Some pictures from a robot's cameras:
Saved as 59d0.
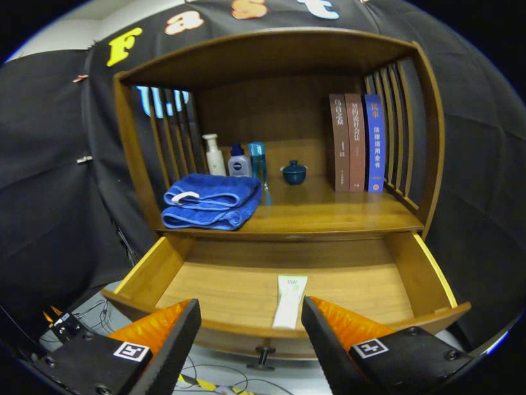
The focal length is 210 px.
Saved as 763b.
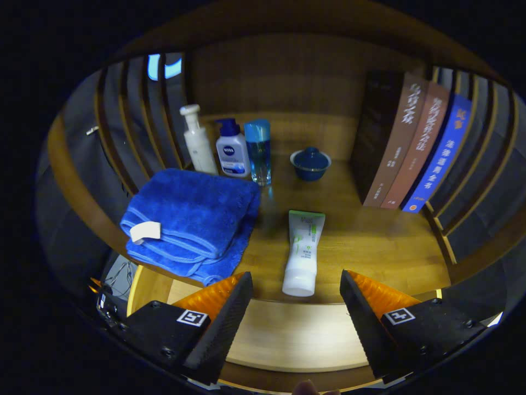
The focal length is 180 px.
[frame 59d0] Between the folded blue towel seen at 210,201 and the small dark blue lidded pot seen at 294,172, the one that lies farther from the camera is the small dark blue lidded pot.
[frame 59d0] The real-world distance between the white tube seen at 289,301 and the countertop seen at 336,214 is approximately 8.0 inches.
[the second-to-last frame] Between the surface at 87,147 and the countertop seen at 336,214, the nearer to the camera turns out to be the countertop seen at 336,214.
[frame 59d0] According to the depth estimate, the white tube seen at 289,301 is 12.3 inches from the camera.
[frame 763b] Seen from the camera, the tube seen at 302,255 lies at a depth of 7.6 inches.
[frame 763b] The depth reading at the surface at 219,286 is 4.4 inches.
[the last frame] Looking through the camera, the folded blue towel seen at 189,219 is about 8.2 inches away.
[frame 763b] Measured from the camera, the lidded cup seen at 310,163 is 12.1 inches away.
